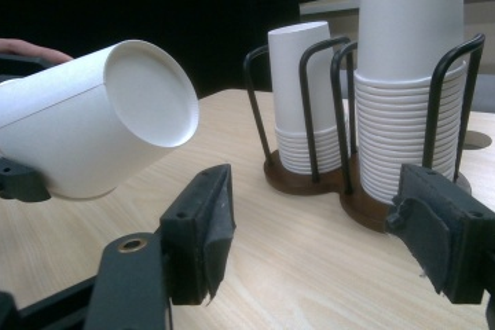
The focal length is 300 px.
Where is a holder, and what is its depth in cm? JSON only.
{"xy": [307, 180], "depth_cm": 29.1}
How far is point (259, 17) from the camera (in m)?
1.434
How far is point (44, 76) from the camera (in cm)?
14.3
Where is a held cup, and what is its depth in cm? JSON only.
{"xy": [87, 138], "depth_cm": 13.5}
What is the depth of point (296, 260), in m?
0.222
